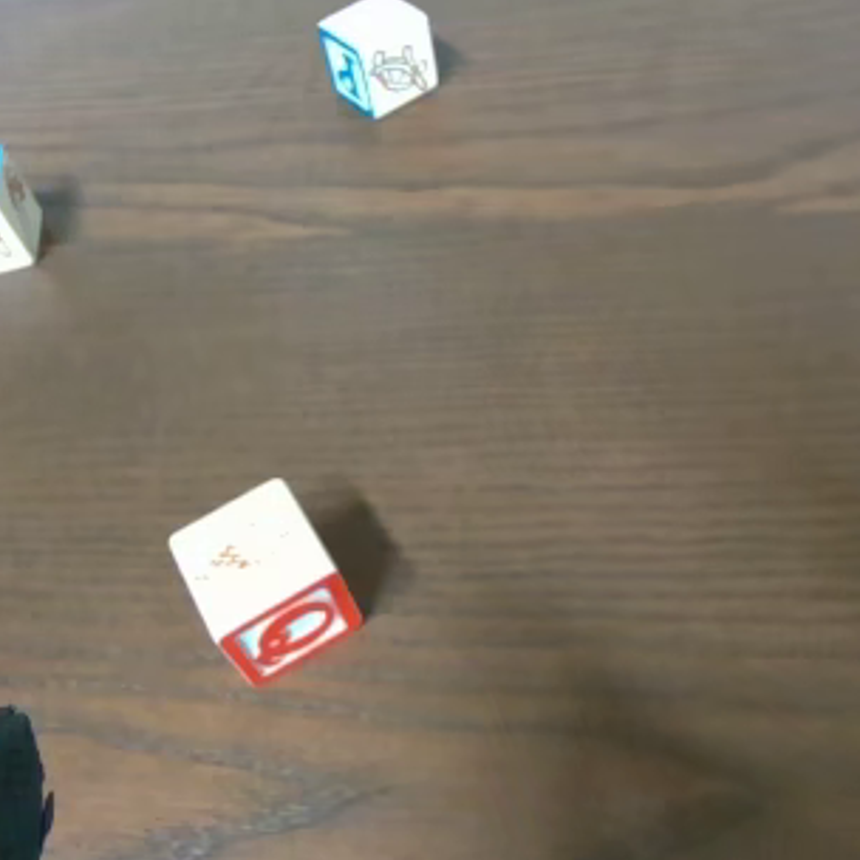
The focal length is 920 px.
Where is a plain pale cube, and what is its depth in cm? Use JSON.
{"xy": [380, 32], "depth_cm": 32.2}
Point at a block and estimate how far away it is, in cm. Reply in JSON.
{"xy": [261, 575], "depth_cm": 20.0}
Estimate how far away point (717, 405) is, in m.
0.248
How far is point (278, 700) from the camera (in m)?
0.214
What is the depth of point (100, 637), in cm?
22.9
